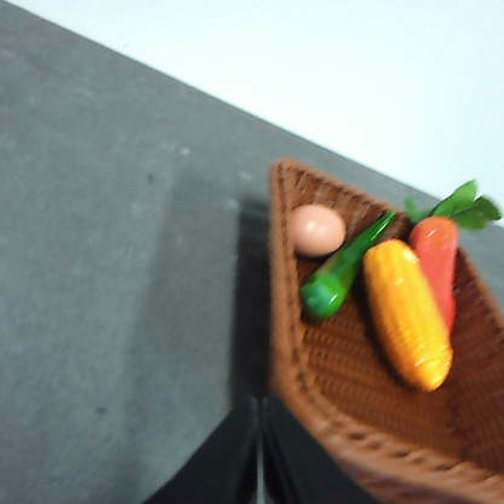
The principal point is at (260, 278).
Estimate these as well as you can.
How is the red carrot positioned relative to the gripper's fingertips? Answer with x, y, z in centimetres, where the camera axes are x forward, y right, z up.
(33.2, 14.4, 6.5)
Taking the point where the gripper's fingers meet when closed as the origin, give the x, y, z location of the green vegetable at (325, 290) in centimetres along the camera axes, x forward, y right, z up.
(24.4, 4.3, 2.2)
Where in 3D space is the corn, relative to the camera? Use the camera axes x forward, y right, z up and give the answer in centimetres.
(37.0, 10.2, -3.3)
